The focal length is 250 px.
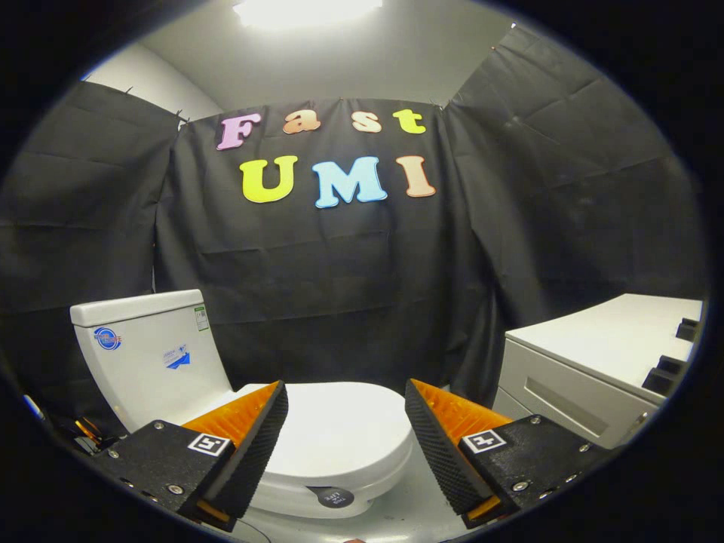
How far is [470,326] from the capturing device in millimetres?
1116

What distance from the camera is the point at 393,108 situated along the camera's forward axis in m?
1.354

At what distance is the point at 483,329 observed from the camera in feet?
3.330

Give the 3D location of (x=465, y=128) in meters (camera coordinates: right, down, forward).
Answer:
(0.620, -0.972, 1.130)

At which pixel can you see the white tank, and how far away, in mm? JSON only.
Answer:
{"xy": [151, 354], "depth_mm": 311}

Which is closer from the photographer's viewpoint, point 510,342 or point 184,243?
point 510,342

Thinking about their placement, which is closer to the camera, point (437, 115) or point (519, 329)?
point (519, 329)

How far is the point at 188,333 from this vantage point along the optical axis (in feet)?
1.416

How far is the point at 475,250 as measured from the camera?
110.9cm

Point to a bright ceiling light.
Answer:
(305,10)

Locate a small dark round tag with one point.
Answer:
[334,497]

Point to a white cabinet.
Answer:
[584,378]

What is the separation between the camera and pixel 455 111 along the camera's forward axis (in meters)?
1.179

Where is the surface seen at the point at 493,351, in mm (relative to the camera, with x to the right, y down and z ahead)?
(568, 385, 899)

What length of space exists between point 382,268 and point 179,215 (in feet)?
3.577

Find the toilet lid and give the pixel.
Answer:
[343, 434]

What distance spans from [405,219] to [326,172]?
0.496 m

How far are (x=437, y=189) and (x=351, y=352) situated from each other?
1.080 m

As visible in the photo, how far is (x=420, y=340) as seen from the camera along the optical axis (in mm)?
1155

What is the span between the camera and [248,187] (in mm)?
1114

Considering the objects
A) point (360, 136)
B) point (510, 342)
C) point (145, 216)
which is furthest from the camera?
point (360, 136)

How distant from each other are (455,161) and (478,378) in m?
1.322
